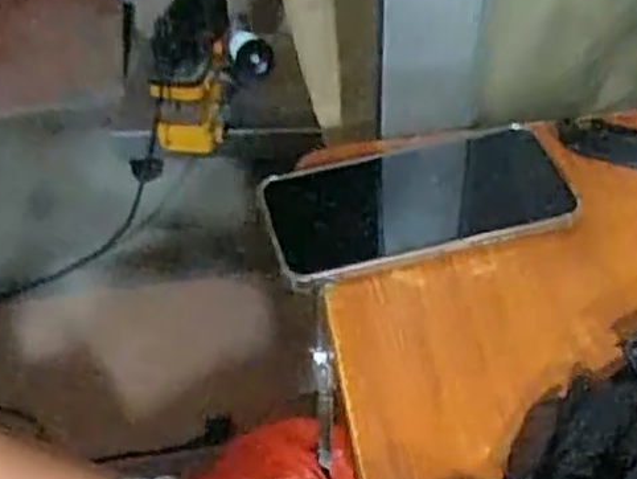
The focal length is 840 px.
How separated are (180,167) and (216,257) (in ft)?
0.563

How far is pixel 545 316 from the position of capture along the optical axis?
0.430 meters

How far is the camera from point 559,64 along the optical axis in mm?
917

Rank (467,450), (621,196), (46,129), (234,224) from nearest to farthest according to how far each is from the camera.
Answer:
(467,450) < (621,196) < (234,224) < (46,129)

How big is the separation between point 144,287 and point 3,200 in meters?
0.437

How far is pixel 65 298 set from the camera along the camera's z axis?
51.40 inches

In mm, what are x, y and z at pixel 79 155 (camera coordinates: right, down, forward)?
(-413, -143, 1484)

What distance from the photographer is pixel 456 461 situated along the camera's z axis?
0.372 metres

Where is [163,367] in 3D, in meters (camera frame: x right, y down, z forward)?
(-0.237, 0.195, 1.279)

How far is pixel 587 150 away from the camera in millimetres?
504

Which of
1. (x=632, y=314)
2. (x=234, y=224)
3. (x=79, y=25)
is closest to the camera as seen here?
(x=632, y=314)

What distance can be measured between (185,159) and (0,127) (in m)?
0.391

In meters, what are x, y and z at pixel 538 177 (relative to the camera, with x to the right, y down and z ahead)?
(0.128, -0.035, 0.493)

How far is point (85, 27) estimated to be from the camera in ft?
5.993

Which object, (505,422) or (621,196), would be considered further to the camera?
(621,196)

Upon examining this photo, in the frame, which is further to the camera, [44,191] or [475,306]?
[44,191]

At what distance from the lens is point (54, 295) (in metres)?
1.303

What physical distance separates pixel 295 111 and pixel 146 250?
0.337 meters

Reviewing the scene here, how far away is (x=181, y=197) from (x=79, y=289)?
22.4 centimetres

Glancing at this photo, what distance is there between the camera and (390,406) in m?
0.399

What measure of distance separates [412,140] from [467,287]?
0.105m

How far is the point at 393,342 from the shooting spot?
42.0 centimetres

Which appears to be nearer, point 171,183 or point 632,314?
point 632,314
